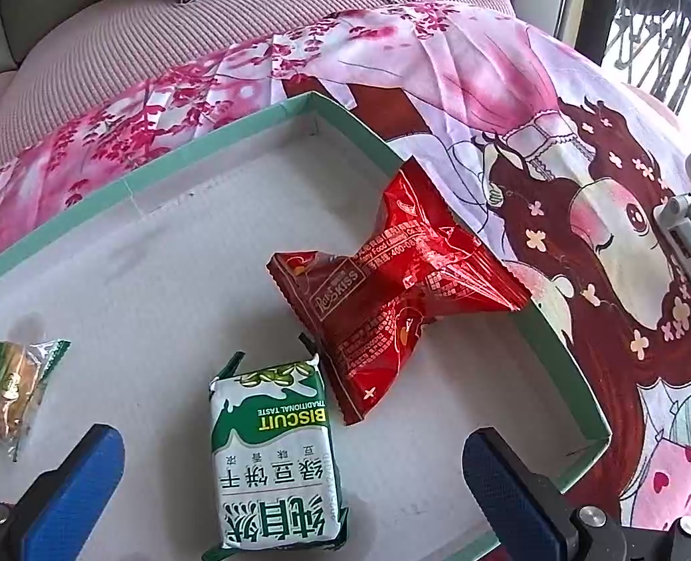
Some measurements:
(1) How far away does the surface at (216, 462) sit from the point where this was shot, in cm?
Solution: Roughly 12.1 centimetres
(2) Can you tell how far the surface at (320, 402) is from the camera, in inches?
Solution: Roughly 5.2 inches
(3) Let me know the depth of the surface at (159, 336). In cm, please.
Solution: Roughly 17.5 centimetres
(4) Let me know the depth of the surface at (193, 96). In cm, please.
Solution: Roughly 28.8 centimetres
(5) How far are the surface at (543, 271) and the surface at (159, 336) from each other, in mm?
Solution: Roughly 185 millimetres
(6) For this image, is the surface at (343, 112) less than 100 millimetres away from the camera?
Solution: No
